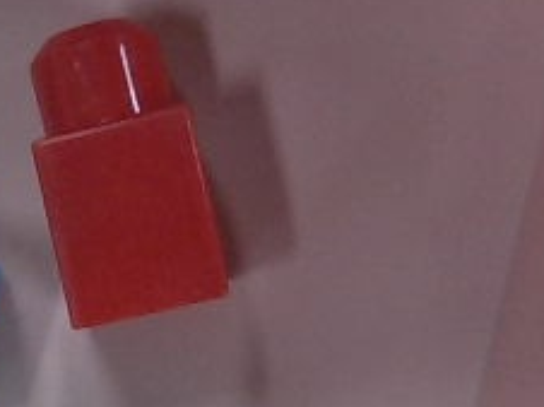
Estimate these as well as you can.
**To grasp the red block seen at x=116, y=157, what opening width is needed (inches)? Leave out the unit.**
1.1

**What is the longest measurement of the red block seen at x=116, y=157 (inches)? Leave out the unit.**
2.3

